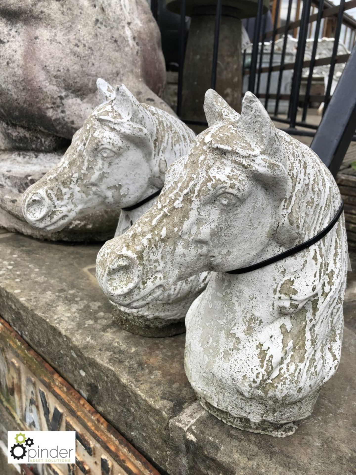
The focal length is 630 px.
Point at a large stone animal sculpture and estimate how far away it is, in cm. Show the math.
Position in the image: (239, 230)
Edges: (213, 92), (270, 434)
Size in the image = √((270 − 213)² + (434 − 92)²) = 347 px
True size ≈ 43.0 cm
Distance = focal length × true size ÷ size in the image = 630 × 43.0 ÷ 347 = 78.1 cm
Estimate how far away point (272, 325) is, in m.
0.819
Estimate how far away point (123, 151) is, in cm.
96.3
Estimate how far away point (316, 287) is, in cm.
79.5
